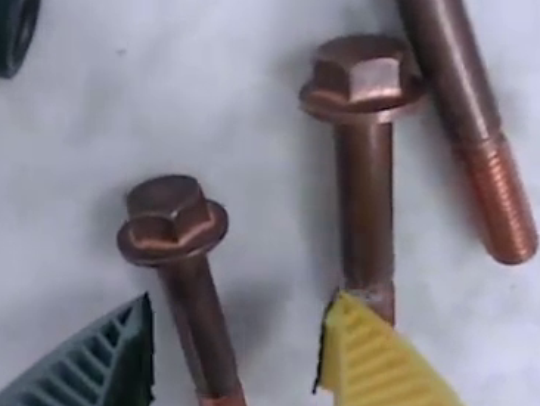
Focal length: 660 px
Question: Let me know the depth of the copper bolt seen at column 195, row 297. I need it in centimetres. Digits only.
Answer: 13.4

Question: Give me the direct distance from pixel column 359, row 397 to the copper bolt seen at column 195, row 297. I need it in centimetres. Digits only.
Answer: 4.5

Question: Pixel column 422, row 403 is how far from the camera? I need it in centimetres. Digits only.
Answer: 10.0

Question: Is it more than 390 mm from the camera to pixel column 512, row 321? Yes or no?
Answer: no

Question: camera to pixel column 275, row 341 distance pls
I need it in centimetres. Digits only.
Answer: 15.1

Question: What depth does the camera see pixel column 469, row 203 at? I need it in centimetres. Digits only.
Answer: 14.2

